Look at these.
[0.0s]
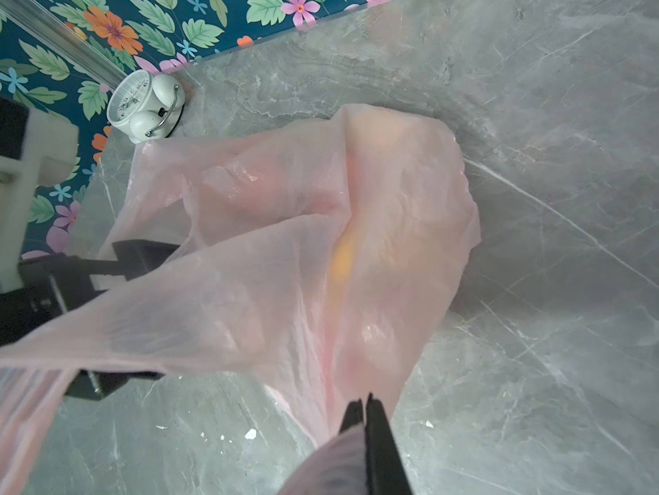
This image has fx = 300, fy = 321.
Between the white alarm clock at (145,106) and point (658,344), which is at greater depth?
That would be the white alarm clock at (145,106).
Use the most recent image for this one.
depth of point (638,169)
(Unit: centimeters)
I'd say 21.0 cm.
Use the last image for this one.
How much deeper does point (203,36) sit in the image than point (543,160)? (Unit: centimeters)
31.7 cm, approximately.
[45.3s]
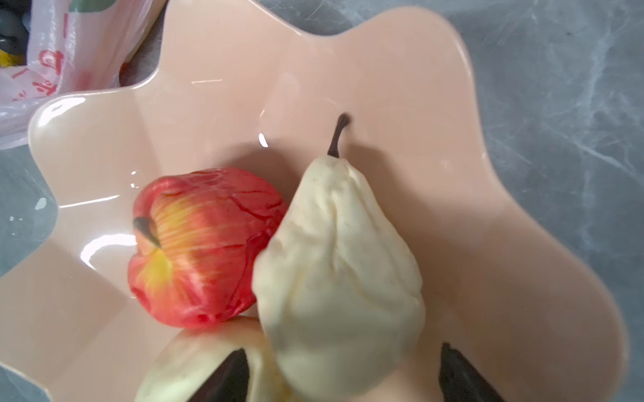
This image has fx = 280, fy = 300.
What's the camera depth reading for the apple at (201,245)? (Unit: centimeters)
About 10.7 cm.
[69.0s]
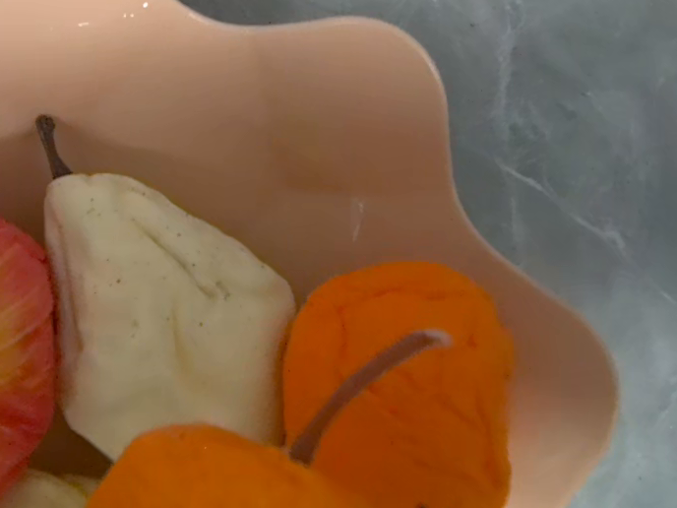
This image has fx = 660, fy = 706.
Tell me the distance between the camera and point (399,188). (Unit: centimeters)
It's about 19.4 cm away.
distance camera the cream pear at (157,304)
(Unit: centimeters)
That's 15.3 cm.
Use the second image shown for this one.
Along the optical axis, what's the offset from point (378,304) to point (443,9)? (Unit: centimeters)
About 5.8 cm further away.
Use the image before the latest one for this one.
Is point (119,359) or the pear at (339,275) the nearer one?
That would be the pear at (339,275).
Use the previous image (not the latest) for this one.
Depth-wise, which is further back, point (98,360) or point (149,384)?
point (98,360)
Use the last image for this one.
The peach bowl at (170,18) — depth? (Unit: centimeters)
Looks like 16.6 cm.
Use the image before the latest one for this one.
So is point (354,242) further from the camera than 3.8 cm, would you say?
Yes.
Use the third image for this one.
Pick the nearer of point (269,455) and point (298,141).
Point (269,455) sits closer.
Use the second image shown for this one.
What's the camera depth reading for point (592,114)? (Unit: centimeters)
Roughly 12.3 cm from the viewpoint.
